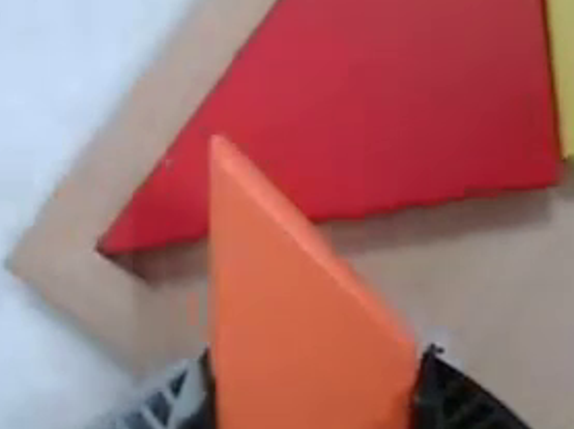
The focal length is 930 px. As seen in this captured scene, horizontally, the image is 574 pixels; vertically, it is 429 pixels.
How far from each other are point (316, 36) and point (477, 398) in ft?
0.200

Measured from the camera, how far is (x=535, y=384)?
147mm

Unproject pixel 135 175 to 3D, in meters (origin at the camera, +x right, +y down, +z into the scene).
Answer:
(-0.024, -0.006, 0.146)

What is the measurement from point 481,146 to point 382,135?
0.60 inches

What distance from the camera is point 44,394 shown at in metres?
0.152

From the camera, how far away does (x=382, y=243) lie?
14.7cm

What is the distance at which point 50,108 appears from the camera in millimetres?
149

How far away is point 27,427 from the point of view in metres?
0.152

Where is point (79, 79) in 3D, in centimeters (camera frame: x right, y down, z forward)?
(-3.3, -2.1, 14.8)

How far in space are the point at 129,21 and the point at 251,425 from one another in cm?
6.7

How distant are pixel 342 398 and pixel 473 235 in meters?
0.043

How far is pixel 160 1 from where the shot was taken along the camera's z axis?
0.147 m

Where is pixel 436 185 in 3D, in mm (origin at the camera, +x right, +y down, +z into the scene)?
(23, -4, 144)

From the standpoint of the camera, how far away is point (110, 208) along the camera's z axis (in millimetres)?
148

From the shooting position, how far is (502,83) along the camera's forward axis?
0.142 metres

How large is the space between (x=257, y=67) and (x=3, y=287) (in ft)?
0.178

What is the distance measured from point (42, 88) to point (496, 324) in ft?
0.265

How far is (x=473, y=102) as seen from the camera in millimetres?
143
